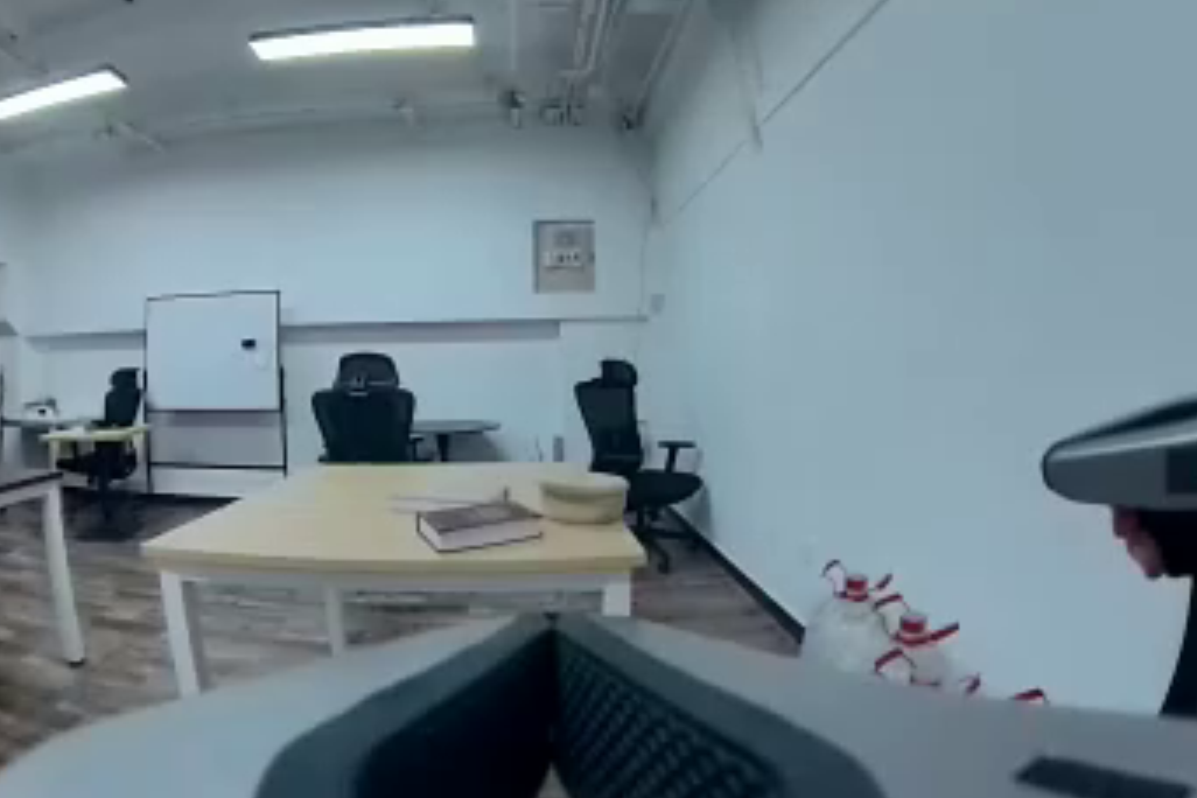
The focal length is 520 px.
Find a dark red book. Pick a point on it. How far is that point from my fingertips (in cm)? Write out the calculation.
Where the fingertips would meet: pixel (577, 596), depth: about 11.0 cm
Dark red book: pixel (477, 530), depth: about 98.1 cm
Ahead = object depth - fingertip depth = 98.1 - 11.0 = 87.1 cm
Right of the fingertips: about -12.9 cm
Down from the fingertips: about 28.6 cm
Total distance = sqrt(ahead^2 + right^2 + down^2) = sqrt(87.1^2 + (-12.9)^2 + 28.6^2) = 92.6 cm
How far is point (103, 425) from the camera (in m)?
3.333
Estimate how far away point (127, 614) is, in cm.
190.0
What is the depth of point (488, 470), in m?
1.782
